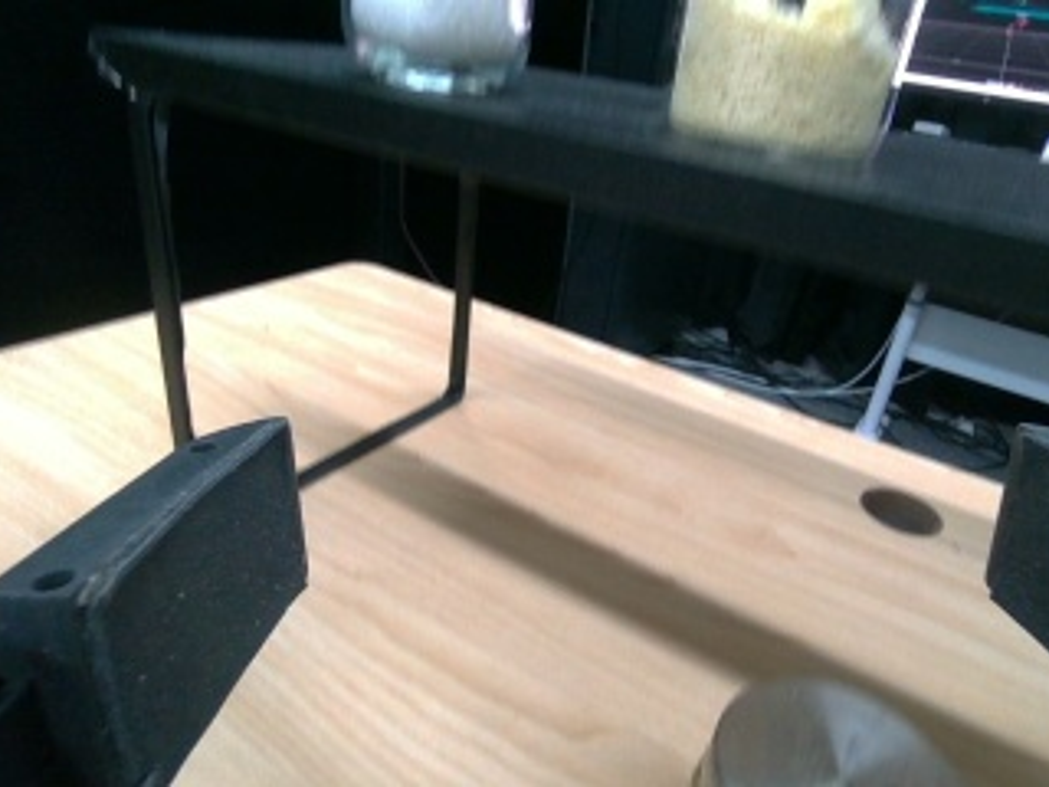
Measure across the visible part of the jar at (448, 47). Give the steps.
Physical size ≈ 5.3 cm
Edge pixels: (355, 47), (526, 47)
Size in the image = 526 − 355 = 171 px
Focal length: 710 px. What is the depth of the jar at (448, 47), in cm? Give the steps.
Depth = focal length × physical size ÷ size in the image = 710 × 5.3 ÷ 171 = 22.0 cm
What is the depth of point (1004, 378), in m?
1.621
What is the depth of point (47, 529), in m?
0.331
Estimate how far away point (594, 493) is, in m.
0.414
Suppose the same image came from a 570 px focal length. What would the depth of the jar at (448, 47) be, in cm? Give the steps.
Depth = focal length × physical size ÷ size in the image = 570 × 5.3 ÷ 171 = 17.7 cm
